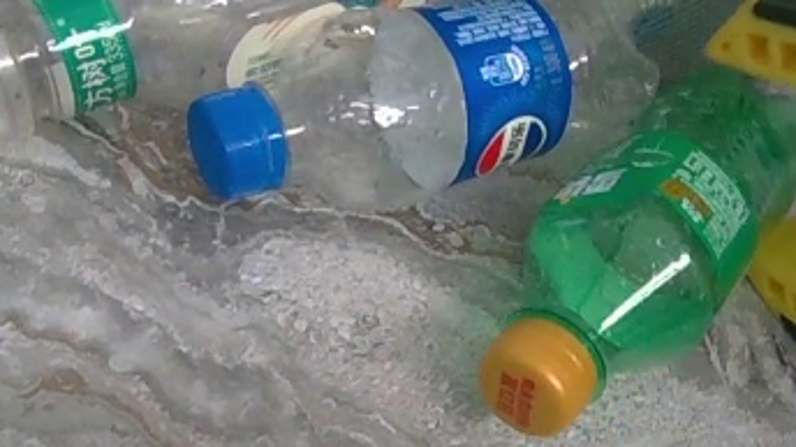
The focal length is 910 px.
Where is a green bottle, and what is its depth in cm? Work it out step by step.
Pixel: (658, 239)
Endpoints: (552, 199), (718, 308)
Apparent span = √((718 − 552)² + (308 − 199)²) = 199 px
Physical span ≈ 5.9 cm
Depth = focal length × physical span / apparent span = 910 × 5.9 / 199 = 27.0 cm
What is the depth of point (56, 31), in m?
0.237
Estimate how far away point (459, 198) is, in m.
0.314
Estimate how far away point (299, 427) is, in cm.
24.7
